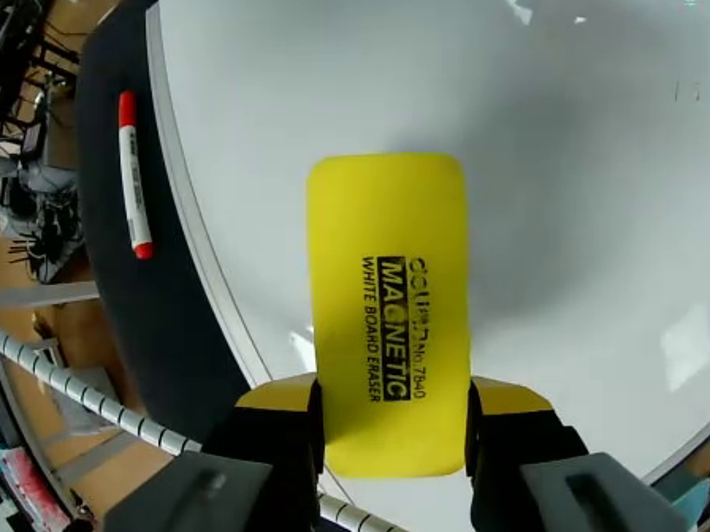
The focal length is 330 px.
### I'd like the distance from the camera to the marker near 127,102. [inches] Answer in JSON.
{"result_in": 7.6}

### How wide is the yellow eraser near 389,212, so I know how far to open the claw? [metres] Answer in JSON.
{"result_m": 0.043}

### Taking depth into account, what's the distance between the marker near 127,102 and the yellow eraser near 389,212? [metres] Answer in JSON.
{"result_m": 0.261}

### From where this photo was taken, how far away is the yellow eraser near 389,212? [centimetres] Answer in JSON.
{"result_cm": 9.3}

